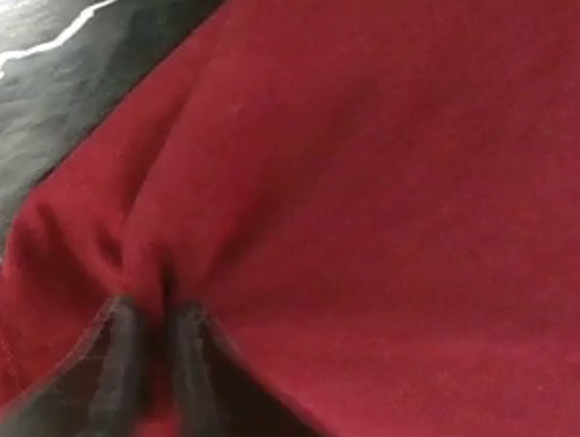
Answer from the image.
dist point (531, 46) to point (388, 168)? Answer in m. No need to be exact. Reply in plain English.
The distance separating point (531, 46) and point (388, 168) is roughly 0.03 metres.
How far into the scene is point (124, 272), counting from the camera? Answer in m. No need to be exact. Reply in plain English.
The distance from the camera to point (124, 272) comes out to 0.14 metres.
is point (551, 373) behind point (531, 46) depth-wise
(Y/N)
Y.
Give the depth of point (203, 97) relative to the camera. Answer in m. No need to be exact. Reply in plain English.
Point (203, 97) lies at roughly 0.13 metres from the camera.
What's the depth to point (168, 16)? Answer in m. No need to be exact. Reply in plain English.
The depth of point (168, 16) is 0.13 metres.
